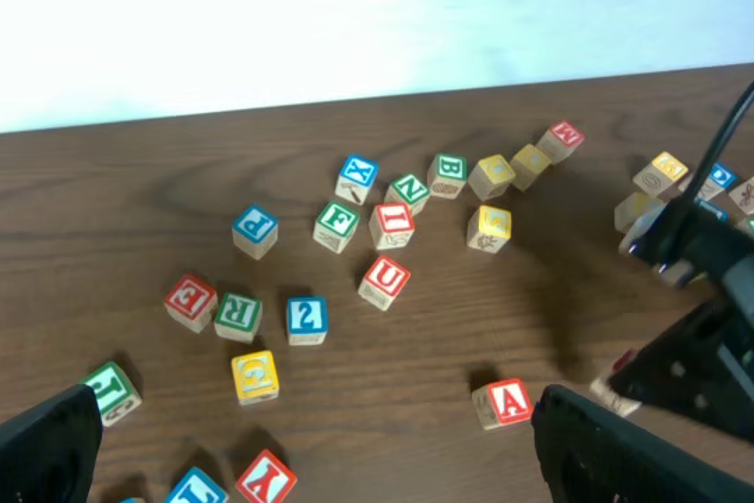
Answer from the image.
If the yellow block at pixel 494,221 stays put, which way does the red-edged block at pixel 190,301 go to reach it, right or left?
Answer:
Right
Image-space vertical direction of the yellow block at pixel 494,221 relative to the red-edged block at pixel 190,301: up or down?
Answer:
Up
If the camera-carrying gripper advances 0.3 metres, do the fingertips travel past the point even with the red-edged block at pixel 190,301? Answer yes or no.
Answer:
Yes
